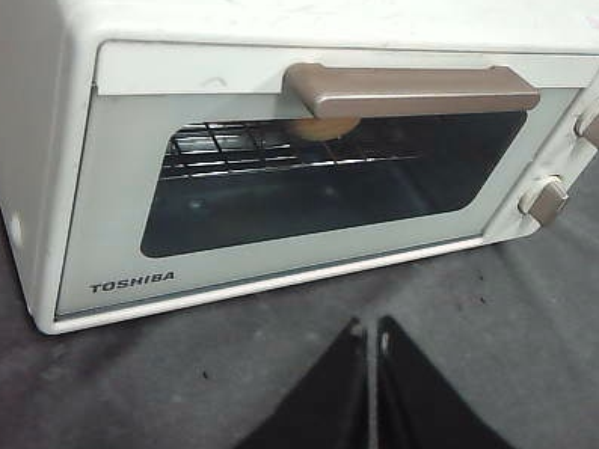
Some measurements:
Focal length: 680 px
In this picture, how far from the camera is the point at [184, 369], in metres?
0.394 meters.

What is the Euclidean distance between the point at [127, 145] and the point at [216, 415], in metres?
0.166 meters.

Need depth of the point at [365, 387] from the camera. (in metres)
0.105 meters.

